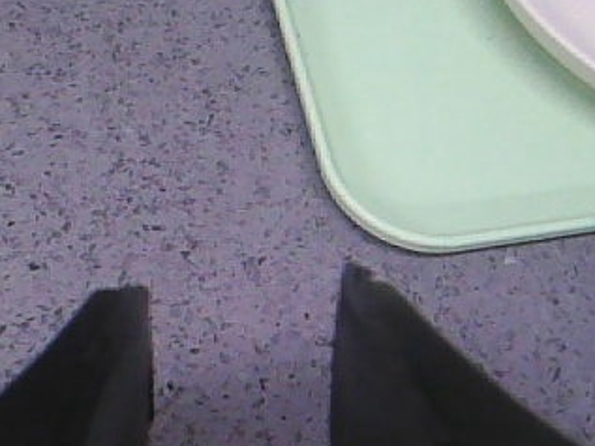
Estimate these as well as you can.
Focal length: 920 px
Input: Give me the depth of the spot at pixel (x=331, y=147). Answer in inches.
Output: Approximately 11.8 in
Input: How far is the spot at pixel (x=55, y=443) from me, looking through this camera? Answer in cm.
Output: Approximately 7.9 cm
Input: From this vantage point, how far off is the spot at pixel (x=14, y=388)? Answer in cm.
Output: Approximately 8.9 cm
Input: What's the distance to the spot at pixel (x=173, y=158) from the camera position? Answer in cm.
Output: Approximately 29.2 cm
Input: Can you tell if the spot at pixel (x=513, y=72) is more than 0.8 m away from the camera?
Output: No
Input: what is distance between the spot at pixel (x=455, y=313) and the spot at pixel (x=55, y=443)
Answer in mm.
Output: Approximately 214 mm
